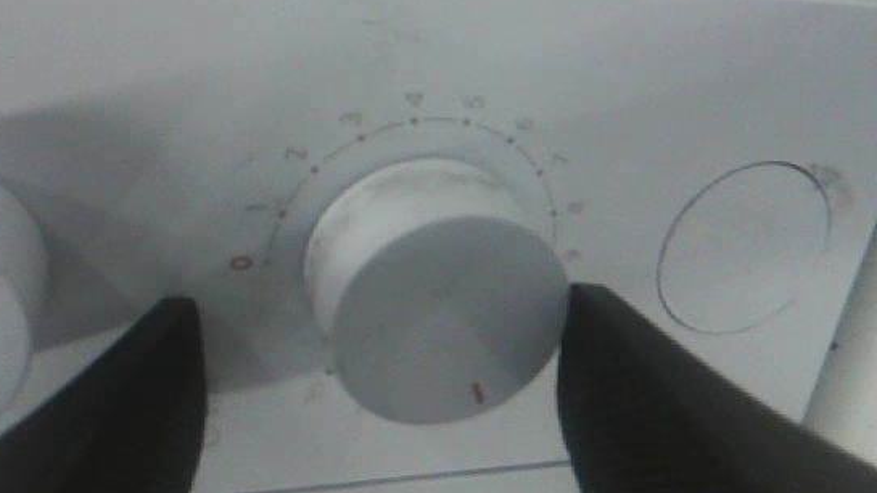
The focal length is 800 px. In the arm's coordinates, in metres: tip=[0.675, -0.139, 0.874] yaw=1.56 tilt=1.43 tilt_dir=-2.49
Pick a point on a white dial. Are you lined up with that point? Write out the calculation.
White dial: pixel (435, 308)
Where the gripper would land if lowered vertically: (420, 357)
Gap right in the picture ~ 0.012 m
Gap up in the picture ~ 0.003 m
Picture right, in the arm's axes = (cos(yaw), sin(yaw)) = (cos(1.56), sin(1.56)) = (0.011, 1.000)
Picture up, in the arm's axes = (-sin(yaw), cos(yaw)) = (-1.000, 0.011)
Move = gap right * picture right + gap up * picture up = 0.012 * (0.011, 1.000) + 0.003 * (-1.000, 0.011) = (-0.003, 0.012) m
New position = tip + move = (0.675, -0.139) + (-0.003, 0.012) = (0.672, -0.127) m
Length of the move = sqrt((-0.003)**2 + 0.012**2) = 0.012 m
Lined up (within 0.02 m)? 0.012 < 0.02, so yes
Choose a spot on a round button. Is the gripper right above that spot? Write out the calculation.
Round button: pixel (744, 245)
Where the gripper would land if lowered vertically: (420, 357)
Gap right in the picture ~ 0.004 m
Gap up in the picture ~ 0.022 m
Picture right, in the arm's axes = (cos(yaw), sin(yaw)) = (cos(1.56), sin(1.56)) = (0.011, 1.000)
Picture up, in the arm's axes = (-sin(yaw), cos(yaw)) = (-1.000, 0.011)
Move = gap right * picture right + gap up * picture up = 0.004 * (0.011, 1.000) + 0.022 * (-1.000, 0.011) = (-0.022, 0.004) m
New position = tip + move = (0.675, -0.139) + (-0.022, 0.004) = (0.653, -0.135) m
Length of the move = sqrt((-0.022)**2 + 0.004**2) = 0.022 m
Lined up (within 0.02 m)? 0.022 >= 0.02, so no
